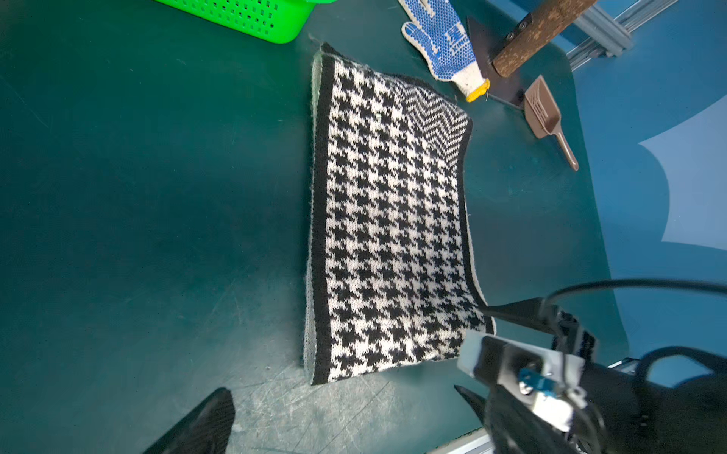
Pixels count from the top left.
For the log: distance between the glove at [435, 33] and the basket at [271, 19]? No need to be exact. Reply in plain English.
About 11 inches, straight-line.
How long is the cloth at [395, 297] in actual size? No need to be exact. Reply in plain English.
That's around 13 inches.
